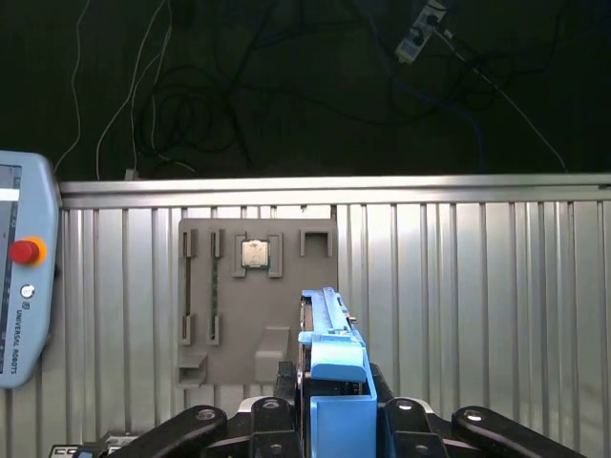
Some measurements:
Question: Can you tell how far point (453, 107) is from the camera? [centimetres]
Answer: 134.3 cm

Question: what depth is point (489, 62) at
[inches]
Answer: 52.7 in

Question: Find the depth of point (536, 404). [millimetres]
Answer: 499 mm

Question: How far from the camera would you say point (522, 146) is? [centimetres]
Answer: 134.8 cm

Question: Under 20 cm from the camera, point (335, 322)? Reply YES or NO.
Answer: YES

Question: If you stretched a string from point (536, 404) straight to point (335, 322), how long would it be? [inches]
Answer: 19.2 in

